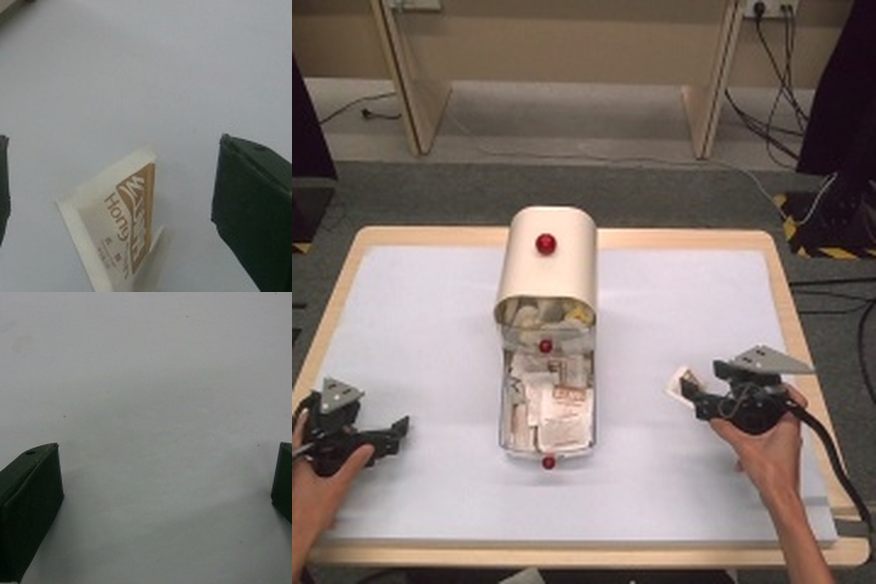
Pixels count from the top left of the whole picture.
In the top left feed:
Operator: From the camera's point of view, which is nearer: the spot at pixel <39, 280> or the spot at pixel <122, 29>?
Robot: The spot at pixel <39, 280>
Operator: How far into the scene is the spot at pixel <16, 65>, counting from the camera? A rough figure will do.
Robot: Around 0.23 m
Operator: Is it more than 0.5 m from the camera to the spot at pixel <50, 9>?
Robot: No
Operator: So which is further, the spot at pixel <14, 83> or the spot at pixel <37, 227>?
Robot: The spot at pixel <14, 83>
Operator: How far away does the spot at pixel <36, 0> sit from the point where this was shot? A rough figure will do.
Robot: Around 0.27 m
